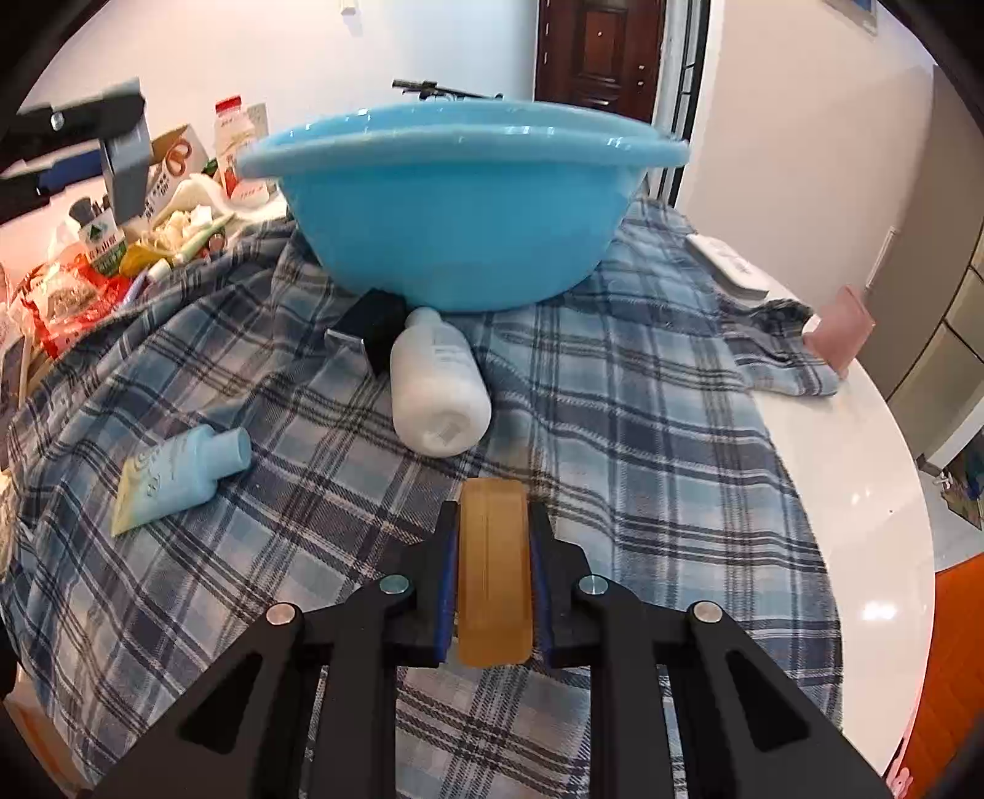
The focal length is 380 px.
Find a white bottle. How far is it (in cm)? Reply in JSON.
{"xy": [442, 409], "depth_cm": 13.7}
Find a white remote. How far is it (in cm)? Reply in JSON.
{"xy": [736, 270], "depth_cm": 27.7}
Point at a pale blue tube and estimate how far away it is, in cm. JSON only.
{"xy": [176, 476], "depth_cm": 13.1}
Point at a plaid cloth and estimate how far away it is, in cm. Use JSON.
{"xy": [626, 420], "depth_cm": 18.0}
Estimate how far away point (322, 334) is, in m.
0.214
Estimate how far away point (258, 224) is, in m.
0.281
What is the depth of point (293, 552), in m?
0.135
